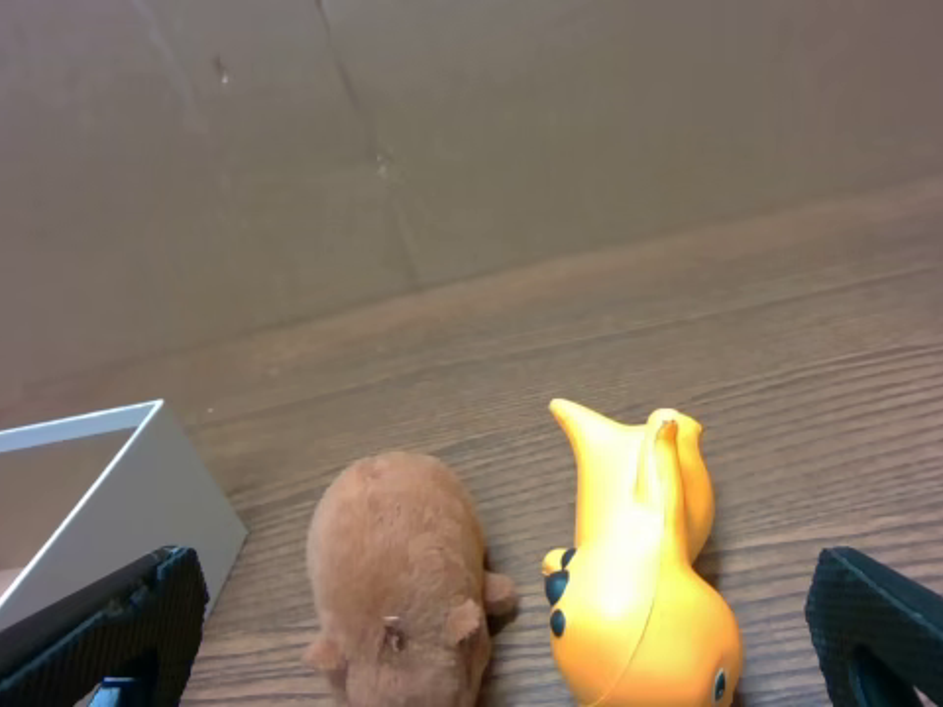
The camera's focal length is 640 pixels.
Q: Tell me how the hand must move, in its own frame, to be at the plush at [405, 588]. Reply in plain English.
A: The TCP reaches the plush at [405, 588] after a tool-frame translation of 3 centimetres to the left, 10 centimetres down and 10 centimetres forward.
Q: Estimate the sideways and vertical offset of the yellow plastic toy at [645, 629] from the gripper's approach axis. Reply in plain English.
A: Go 5 centimetres to the right and 10 centimetres down.
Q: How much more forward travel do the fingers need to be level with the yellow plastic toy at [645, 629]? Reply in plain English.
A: Around 8 centimetres forward.
